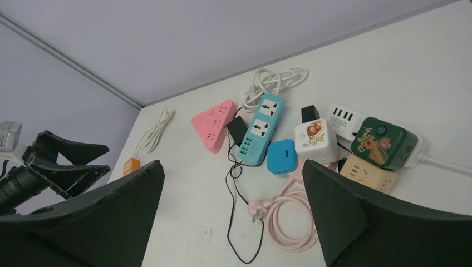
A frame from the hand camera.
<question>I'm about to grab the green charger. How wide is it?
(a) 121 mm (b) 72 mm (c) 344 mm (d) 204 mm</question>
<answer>(b)</answer>
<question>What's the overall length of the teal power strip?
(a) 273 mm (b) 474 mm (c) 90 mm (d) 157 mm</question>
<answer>(d)</answer>
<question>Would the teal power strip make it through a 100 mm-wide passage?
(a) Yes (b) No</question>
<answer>(a)</answer>
